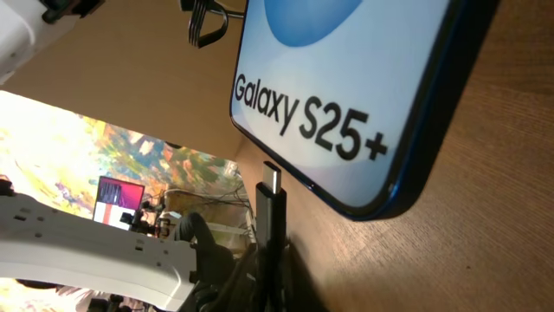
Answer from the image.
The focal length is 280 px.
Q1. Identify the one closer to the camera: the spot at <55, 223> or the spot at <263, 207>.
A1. the spot at <263, 207>

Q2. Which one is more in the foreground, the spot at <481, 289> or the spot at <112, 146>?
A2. the spot at <481, 289>

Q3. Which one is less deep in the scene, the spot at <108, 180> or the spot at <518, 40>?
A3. the spot at <518, 40>

